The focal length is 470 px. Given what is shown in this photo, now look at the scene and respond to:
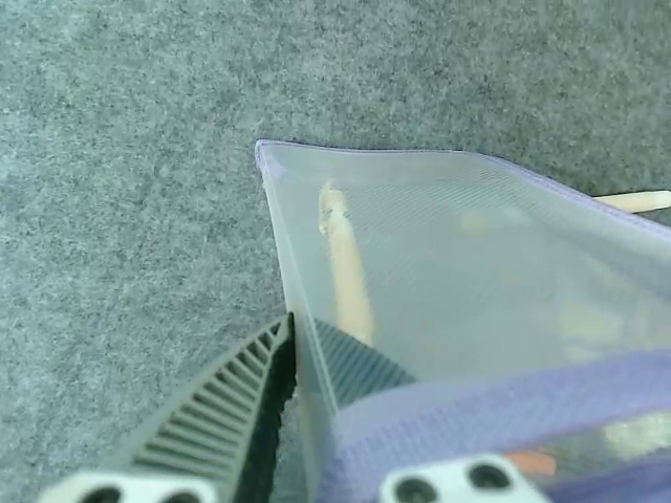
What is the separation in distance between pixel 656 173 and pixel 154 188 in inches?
11.87

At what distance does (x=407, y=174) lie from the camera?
0.21 m

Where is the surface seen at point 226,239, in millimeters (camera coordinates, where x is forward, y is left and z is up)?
(255, 57, 7)

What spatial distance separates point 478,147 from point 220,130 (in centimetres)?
14.6

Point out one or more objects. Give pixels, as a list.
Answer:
- pale pen [347,263]

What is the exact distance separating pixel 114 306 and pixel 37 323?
0.04 metres

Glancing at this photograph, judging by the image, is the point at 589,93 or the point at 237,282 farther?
the point at 589,93

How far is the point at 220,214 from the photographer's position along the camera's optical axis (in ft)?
0.83

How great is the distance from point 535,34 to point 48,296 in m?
0.30

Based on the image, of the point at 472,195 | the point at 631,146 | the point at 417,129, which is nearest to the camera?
the point at 472,195

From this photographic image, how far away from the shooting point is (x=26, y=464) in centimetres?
24.5

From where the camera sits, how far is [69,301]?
24.3cm

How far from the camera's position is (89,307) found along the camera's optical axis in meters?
0.24

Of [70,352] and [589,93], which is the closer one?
[70,352]

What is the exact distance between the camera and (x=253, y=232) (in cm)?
25.7

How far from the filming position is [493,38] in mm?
274

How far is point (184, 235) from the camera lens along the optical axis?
0.824ft

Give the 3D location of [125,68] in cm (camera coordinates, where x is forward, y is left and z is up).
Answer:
(24.0, 10.5, 9.3)
